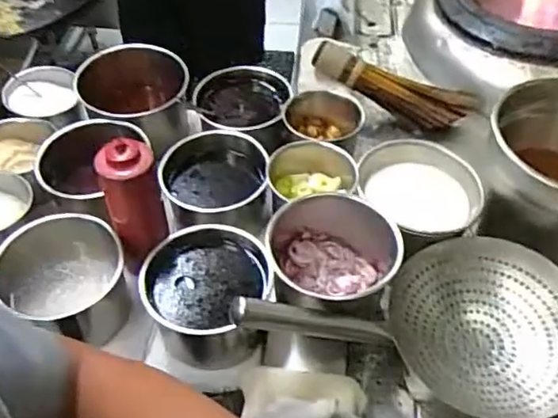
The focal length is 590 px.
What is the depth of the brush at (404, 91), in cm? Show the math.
Opposite edges: (315, 52), (478, 112)
Real span across the line of sight ≈ 31.9 cm
Apparent span = √((478 − 315)² + (112 − 52)²) = 174 px
Depth = focal length × real span ÷ apparent span = 590 × 31.9 ÷ 174 = 108.2 cm
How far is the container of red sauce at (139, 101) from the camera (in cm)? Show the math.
Opposite edges: (156, 46), (157, 160)
Real span across the line of sight ≈ 19.1 cm
Apparent span = √((157 − 156)² + (160 − 46)²) = 114 px
Depth = focal length × real span ÷ apparent span = 590 × 19.1 ÷ 114 = 98.9 cm
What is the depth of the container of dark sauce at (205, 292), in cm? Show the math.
Opposite edges: (205, 224), (205, 370)
Real span across the line of sight ≈ 18.7 cm
Apparent span = 370 − 224 = 146 px
Depth = focal length × real span ÷ apparent span = 590 × 18.7 ÷ 146 = 75.6 cm
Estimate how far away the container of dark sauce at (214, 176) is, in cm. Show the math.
Opposite edges: (158, 182), (268, 182)
Real span across the line of sight ≈ 16.6 cm
Apparent span = 268 − 158 = 110 px
Depth = focal length × real span ÷ apparent span = 590 × 16.6 ÷ 110 = 89.0 cm
